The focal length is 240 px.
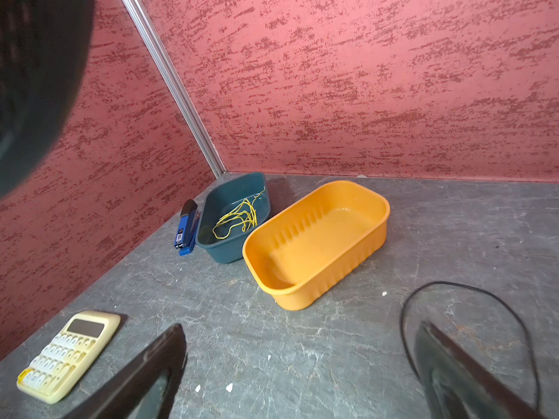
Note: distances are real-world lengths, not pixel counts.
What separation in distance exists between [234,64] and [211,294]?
52.6 centimetres

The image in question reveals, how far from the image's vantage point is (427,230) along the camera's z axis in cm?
38.5

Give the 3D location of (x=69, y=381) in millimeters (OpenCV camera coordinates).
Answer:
(-329, 254, 405)

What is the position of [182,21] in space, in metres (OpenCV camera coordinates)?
(-0.252, -0.462, 0.629)

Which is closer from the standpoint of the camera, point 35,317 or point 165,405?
point 165,405

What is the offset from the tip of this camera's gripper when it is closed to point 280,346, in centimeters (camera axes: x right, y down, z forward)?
(-0.4, 13.1, 24.0)

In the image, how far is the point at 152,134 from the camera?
2.494ft

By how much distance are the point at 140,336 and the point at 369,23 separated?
65.6 cm

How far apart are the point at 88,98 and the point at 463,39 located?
2.712ft

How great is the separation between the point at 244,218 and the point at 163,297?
0.747ft

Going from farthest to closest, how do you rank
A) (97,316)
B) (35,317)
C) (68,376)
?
(35,317) → (97,316) → (68,376)

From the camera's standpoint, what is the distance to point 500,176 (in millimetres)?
424

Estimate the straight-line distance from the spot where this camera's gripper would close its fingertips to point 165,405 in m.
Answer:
0.05

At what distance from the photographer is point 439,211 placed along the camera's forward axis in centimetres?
40.6

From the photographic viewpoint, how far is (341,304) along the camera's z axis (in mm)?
348

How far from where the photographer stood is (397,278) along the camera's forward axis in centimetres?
34.3

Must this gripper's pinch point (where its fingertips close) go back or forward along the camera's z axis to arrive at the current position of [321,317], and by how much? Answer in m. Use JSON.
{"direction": "forward", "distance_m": 0.248}

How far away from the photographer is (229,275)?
1.568 ft

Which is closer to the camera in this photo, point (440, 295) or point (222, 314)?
point (440, 295)

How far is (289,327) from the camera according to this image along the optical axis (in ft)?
1.15

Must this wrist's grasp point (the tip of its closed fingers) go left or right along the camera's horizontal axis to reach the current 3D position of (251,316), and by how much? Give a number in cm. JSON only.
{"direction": "left", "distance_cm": 4.9}

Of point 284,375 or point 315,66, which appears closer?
point 284,375

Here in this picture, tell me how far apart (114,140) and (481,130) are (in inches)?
34.31

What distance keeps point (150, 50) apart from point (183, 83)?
0.367 ft

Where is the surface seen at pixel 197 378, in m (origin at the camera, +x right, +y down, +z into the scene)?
(-0.113, 0.222, 0.346)

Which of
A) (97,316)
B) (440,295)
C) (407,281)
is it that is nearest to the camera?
(440,295)

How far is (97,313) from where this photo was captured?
50.0 centimetres
